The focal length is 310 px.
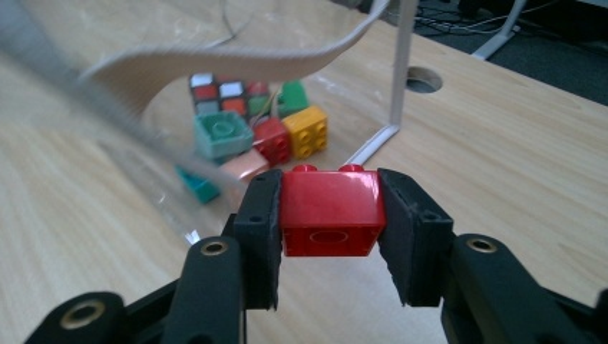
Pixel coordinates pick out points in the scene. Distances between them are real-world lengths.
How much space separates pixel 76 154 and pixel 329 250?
10.45 inches

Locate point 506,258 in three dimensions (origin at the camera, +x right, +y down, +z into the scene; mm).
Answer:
(41, 17, 62)

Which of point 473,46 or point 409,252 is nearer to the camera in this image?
point 409,252

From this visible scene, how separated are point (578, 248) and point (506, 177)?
6.7cm

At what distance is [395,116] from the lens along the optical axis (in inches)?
10.78

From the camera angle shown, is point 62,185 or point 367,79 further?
point 367,79

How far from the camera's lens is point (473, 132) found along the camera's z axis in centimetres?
28.4

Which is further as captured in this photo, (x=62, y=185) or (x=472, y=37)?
(x=472, y=37)

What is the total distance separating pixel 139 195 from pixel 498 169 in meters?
0.288

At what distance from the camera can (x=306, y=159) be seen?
0.263 metres

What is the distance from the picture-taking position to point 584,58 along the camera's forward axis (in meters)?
1.496

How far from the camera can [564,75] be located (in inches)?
55.54

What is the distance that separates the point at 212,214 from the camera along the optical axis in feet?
0.752

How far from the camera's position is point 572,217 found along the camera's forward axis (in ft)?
0.747

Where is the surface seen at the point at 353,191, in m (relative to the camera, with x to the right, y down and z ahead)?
(0.015, 0.006, 0.095)

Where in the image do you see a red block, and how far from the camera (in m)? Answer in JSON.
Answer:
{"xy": [329, 209], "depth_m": 0.092}

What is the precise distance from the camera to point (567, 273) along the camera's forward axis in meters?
0.201

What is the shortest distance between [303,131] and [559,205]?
0.202 metres
